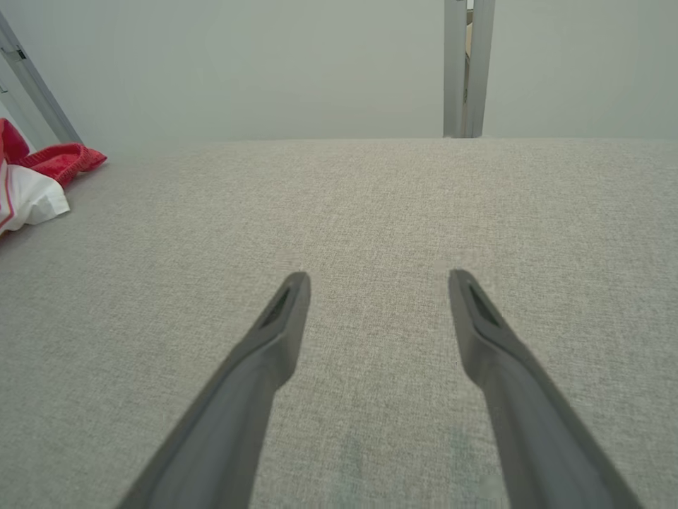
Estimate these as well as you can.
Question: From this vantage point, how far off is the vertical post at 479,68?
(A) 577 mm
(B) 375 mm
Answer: A

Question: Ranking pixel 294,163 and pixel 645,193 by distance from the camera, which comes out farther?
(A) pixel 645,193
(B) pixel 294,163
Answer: B

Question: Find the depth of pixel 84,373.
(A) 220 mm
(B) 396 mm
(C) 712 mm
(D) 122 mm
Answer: A

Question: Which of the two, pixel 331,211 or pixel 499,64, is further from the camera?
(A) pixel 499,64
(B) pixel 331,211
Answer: A

